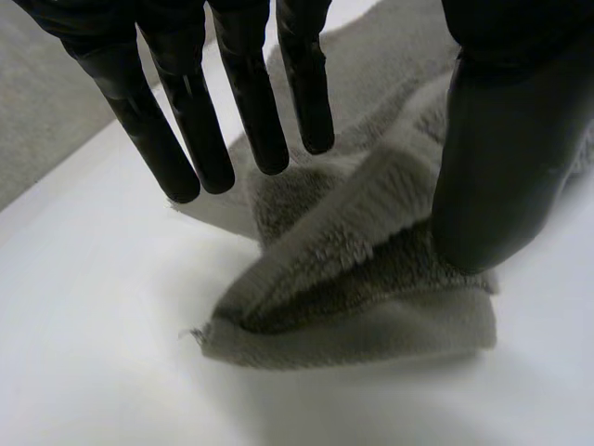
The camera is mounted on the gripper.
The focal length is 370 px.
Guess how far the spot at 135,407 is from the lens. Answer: 230mm
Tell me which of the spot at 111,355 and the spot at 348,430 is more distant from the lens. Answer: The spot at 111,355
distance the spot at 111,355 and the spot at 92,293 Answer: 78mm
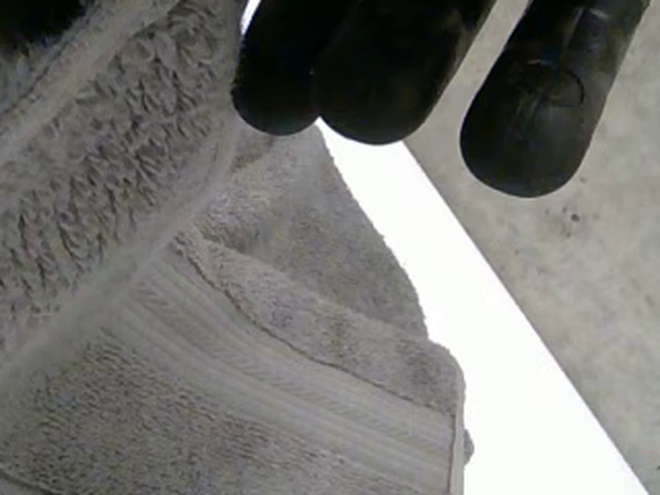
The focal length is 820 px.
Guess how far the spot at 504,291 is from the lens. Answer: 667mm
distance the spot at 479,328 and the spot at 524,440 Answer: 85mm
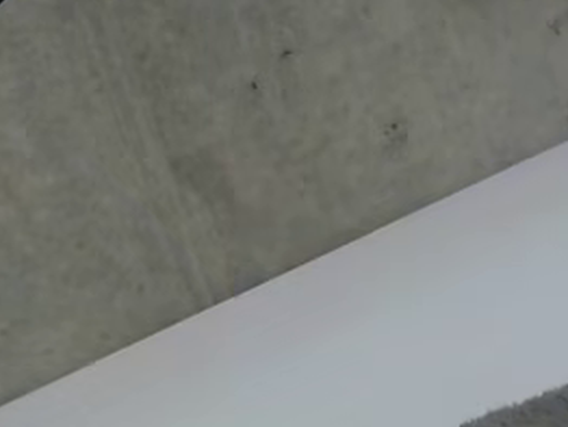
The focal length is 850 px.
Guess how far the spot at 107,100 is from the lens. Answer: 646mm
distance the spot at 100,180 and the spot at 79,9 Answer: 128mm
